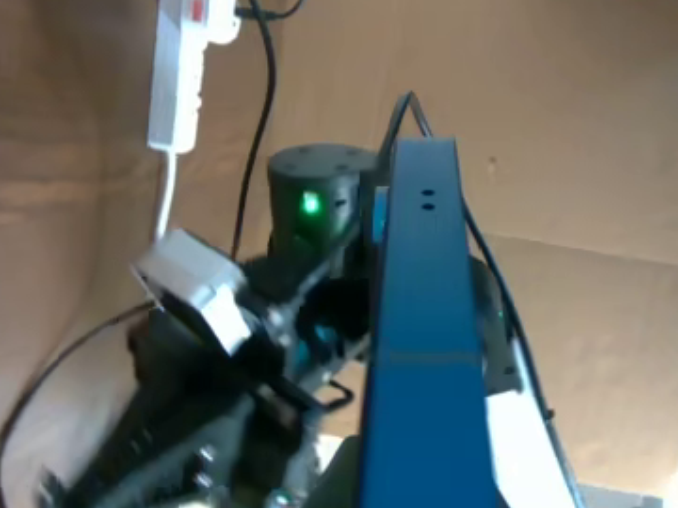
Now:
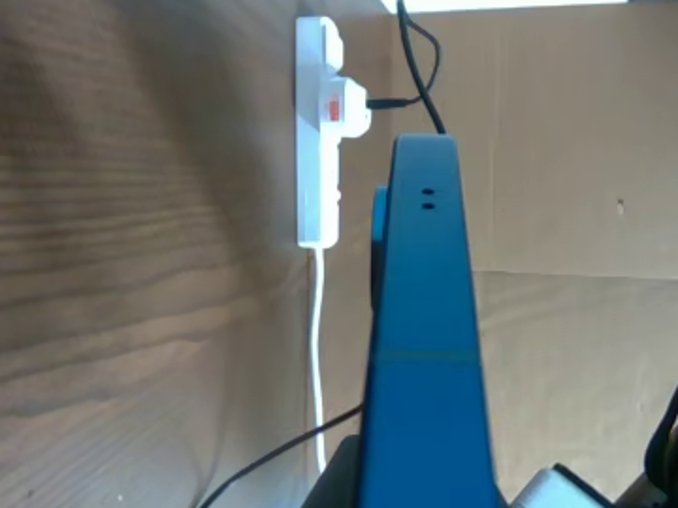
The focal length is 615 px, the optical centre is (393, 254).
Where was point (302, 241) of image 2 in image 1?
[152, 141]
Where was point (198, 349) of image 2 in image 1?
[7, 221]
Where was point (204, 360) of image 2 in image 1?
[14, 235]
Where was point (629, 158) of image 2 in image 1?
[506, 121]
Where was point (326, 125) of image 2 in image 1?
[188, 24]
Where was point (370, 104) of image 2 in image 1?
[238, 12]
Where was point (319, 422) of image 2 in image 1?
hidden
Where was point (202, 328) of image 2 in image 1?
[14, 201]
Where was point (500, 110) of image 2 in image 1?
[391, 53]
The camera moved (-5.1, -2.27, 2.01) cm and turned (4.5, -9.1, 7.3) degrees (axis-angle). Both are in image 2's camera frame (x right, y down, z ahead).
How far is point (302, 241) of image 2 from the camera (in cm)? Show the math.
Same point in image 1: (152, 141)
Lens distortion: small
Corrected for the turn = (152, 141) rotated by (-4.5, 9.1, -7.3) degrees = (252, 218)
Parallax in x = 252 - 302 = -50 px
Pixels from centre = 252 - 393 = -141 px
Depth = (focal length * move right - pixels from centre * move ahead) / parallax = (615 * (-5.1) - (-141) * 2.01) / (-50) = (-3136.5 - (-283.41)) / (-50) = -2853.09 / (-50) = 57.1 cm
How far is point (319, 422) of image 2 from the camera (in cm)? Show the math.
Same point in image 1: hidden, so can't triangulate
Depth ≈ 63.0 cm
